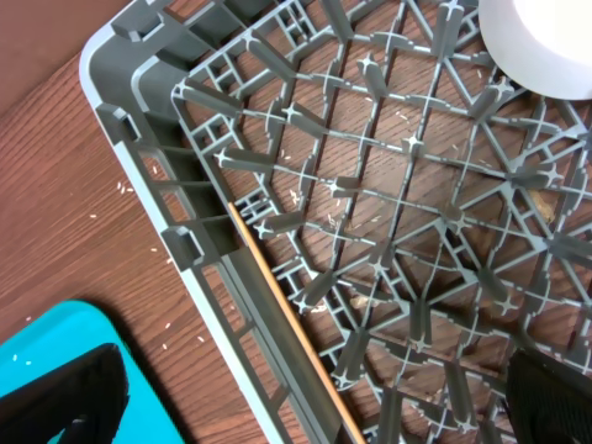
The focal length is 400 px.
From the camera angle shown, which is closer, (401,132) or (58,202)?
(401,132)

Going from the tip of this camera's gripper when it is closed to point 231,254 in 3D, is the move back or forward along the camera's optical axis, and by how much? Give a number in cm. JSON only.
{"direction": "forward", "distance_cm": 20.7}

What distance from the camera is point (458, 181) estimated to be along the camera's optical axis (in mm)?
294

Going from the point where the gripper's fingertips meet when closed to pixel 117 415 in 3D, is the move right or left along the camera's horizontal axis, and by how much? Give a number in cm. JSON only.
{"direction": "left", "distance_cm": 4.6}

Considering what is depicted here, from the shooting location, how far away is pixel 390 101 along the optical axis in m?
0.305

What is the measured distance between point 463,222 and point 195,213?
7.71 inches

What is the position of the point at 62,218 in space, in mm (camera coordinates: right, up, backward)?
(-234, 3, -411)

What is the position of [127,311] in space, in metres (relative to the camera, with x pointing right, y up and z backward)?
(-0.163, -0.087, -0.397)

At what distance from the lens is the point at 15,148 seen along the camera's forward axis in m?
0.422

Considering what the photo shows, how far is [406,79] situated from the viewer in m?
0.299

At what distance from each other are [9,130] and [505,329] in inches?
19.76

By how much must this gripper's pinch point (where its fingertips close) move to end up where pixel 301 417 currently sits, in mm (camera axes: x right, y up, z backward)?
(0, -105, -191)

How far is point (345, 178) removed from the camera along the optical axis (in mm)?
305

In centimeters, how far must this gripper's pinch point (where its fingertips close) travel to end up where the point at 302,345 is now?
23.8

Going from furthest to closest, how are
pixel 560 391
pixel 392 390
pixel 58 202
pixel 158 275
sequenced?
pixel 58 202 → pixel 158 275 → pixel 392 390 → pixel 560 391

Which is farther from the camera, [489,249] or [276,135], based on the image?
[276,135]

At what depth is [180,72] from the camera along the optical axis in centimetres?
33.0

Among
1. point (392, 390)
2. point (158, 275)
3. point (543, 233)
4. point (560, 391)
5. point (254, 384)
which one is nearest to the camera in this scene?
point (560, 391)

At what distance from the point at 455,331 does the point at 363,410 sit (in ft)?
0.340

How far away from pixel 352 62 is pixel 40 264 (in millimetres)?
370

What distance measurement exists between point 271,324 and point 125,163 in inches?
6.03

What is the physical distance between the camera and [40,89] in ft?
1.331

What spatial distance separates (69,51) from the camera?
0.386m

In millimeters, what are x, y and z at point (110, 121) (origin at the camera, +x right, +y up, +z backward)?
(-123, 67, -270)

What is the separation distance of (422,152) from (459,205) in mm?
49

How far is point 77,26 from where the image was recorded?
0.365 meters

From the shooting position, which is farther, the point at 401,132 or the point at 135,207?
the point at 135,207
